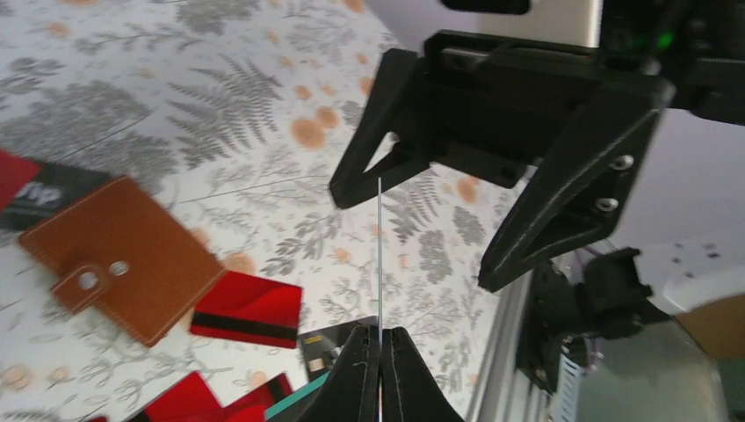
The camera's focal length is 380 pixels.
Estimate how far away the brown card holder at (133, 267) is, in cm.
24.7
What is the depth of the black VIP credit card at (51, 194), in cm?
26.2
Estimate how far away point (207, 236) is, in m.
0.306
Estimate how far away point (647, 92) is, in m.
0.122
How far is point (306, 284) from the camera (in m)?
0.339
